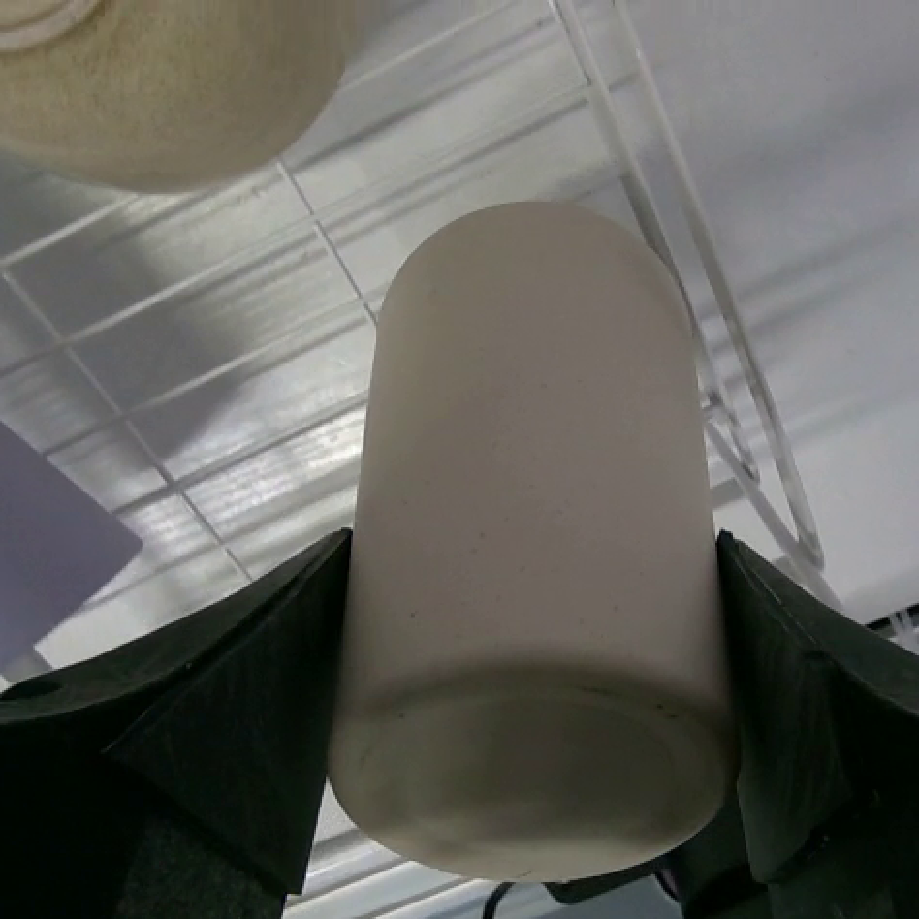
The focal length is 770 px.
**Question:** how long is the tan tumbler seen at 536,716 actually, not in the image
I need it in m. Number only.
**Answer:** 0.128

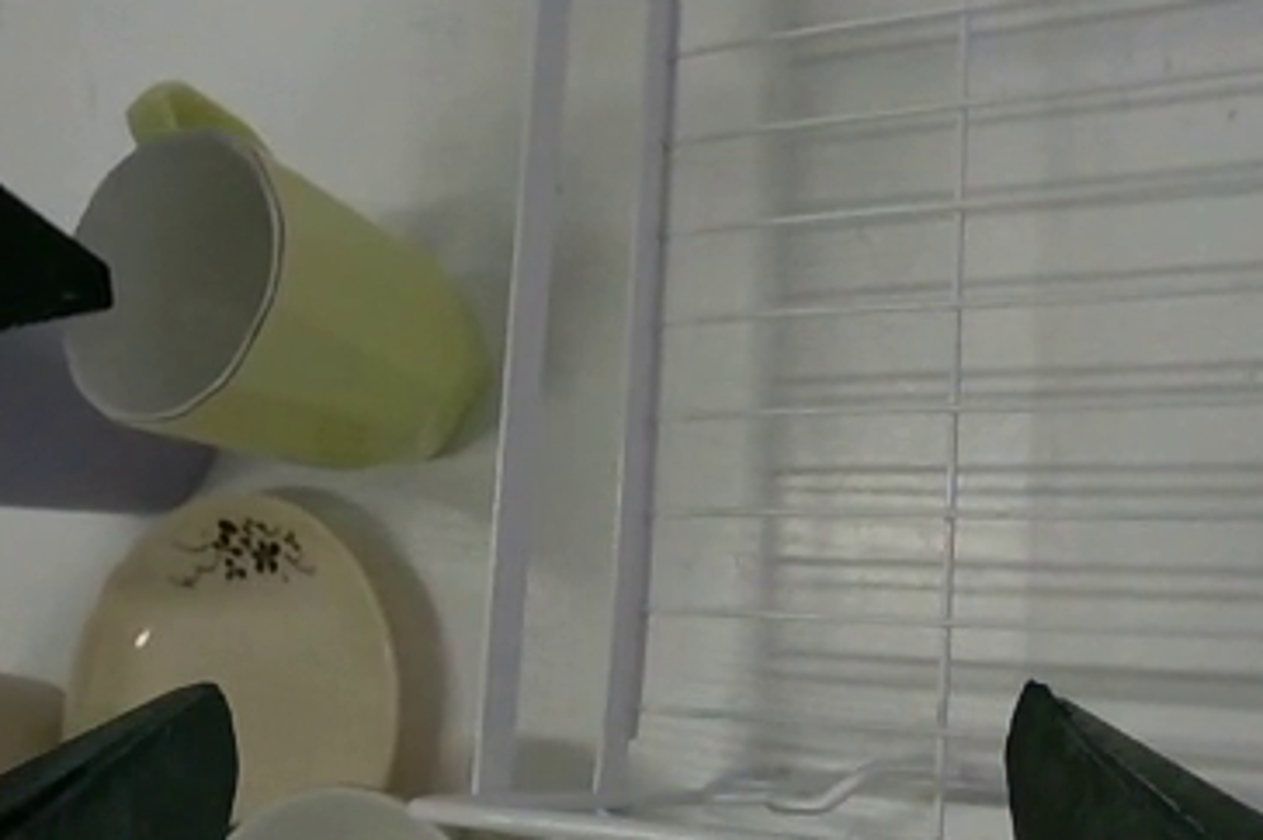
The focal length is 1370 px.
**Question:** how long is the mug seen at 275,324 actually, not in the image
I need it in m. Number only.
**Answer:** 0.124

